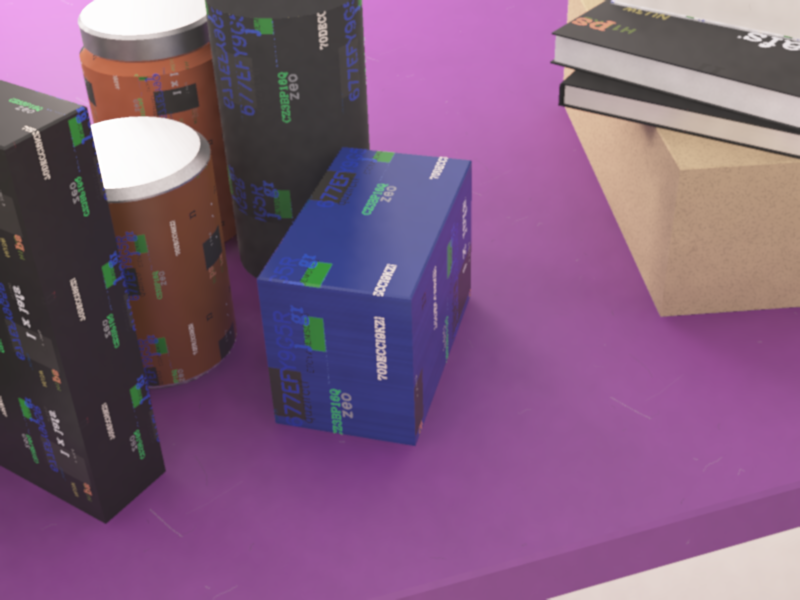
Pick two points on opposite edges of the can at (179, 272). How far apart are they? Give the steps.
Real size ≈ 12.2 cm
Edge pixels: (146, 117), (201, 374)
Size in pixels = √((201 - 146)² + (374 - 117)²) = 263 px
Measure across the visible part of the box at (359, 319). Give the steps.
Real size ≈ 14.0 cm
Edge pixels: (348, 434), (377, 151)
Size in pixels = √((377 - 348)² + (434 - 151)²) = 284 px
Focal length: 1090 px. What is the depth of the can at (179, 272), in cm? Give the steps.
Distance from the camera = focal length × real size / size in pixels = 1090 × 12.2 / 263 = 50.6 cm
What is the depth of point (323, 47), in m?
0.511
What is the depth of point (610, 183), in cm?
63.6
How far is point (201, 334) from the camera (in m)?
0.509
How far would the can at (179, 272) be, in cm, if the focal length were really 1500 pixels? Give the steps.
Distance from the camera = focal length × real size / size in pixels = 1500 × 12.2 / 263 = 69.6 cm
